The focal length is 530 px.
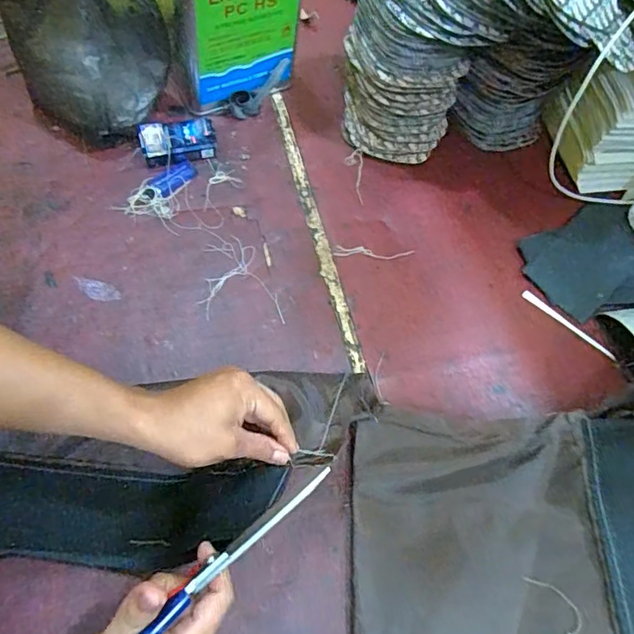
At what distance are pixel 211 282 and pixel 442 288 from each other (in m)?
0.286

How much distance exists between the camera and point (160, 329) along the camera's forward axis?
60.1 cm

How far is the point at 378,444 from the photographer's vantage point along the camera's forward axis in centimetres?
56.8

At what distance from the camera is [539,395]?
0.625 metres

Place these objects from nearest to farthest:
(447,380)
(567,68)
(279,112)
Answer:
(447,380)
(567,68)
(279,112)

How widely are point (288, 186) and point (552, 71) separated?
1.196 ft

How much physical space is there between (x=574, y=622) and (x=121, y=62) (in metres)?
0.798

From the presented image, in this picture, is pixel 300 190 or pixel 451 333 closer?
pixel 451 333

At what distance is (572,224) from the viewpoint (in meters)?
0.745

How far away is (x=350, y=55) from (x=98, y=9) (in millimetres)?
330

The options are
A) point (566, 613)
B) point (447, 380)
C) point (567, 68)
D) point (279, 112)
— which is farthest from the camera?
point (279, 112)

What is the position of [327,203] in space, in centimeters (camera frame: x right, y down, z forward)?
(1.4, -15.2, 70.8)

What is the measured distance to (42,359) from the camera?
37.3cm

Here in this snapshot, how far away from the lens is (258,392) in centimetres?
42.6

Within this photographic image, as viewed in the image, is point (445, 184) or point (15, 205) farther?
point (445, 184)

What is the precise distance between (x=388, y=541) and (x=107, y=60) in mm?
651

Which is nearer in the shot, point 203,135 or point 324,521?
point 324,521

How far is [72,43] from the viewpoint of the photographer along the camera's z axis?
2.057 ft

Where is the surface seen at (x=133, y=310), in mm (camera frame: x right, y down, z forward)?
(-212, -8, 608)

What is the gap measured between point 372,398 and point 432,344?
0.371ft

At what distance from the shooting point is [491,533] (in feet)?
1.765

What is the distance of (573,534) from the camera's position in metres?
0.535

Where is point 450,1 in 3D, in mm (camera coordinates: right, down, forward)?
(149, -354, 594)
